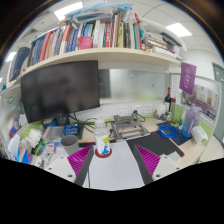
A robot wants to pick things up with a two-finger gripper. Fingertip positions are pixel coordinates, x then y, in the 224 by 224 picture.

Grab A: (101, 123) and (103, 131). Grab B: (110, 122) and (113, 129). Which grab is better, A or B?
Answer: A

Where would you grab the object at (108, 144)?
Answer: [[93, 127], [107, 127]]

